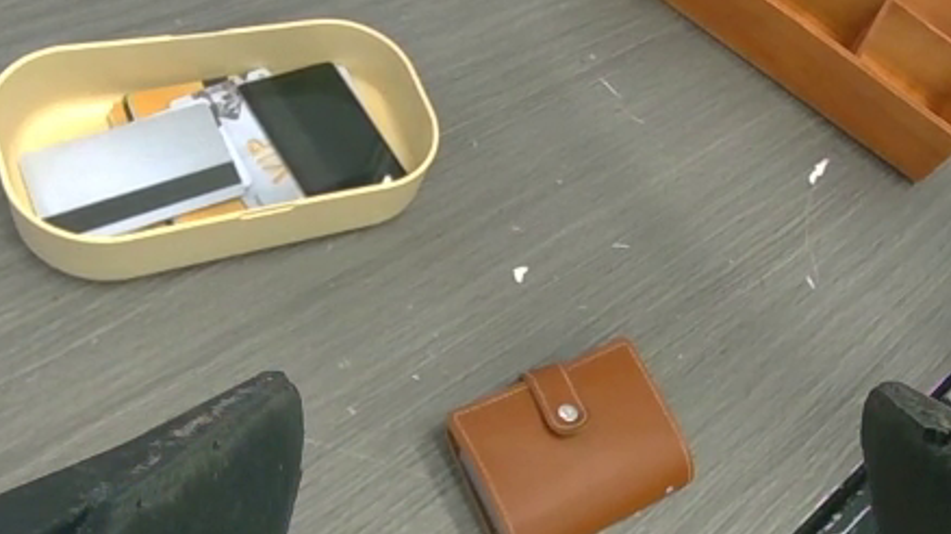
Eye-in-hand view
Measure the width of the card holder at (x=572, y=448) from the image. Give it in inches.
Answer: 4.1
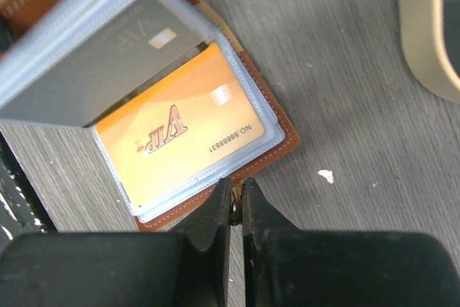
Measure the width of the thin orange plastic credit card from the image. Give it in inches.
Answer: 2.0
